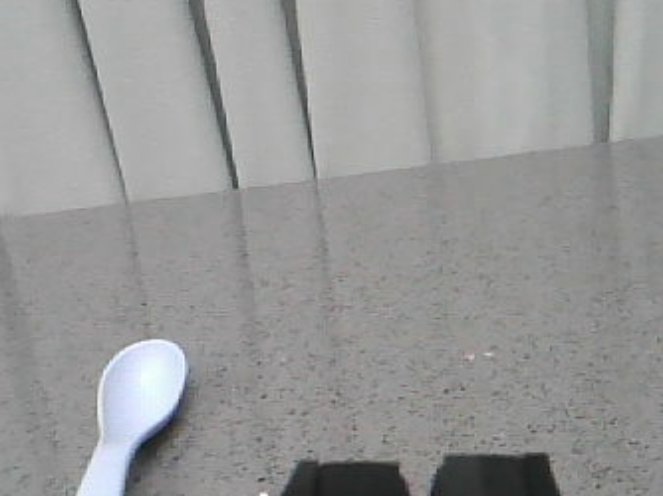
Is the surface at column 36, row 358 less than 90 centimetres out from the lens?
(A) Yes
(B) No
A
Judging by depth only, is the surface at column 491, row 58 nearer to the viewer than the surface at column 278, row 354?
(A) Yes
(B) No
B
Find the depth of the surface at column 616, row 342.
(A) 68 centimetres
(B) 28 centimetres
(C) 44 centimetres
C
Give the depth of the surface at column 374, row 477 relative to the camera.
(A) 5 centimetres
(B) 11 centimetres
B
depth of the surface at column 8, row 183
(A) 50 centimetres
(B) 75 centimetres
B
Tell me the distance from the camera to the surface at column 364, row 439.
(A) 19 centimetres
(B) 39 centimetres
(C) 82 centimetres
(D) 171 centimetres
B
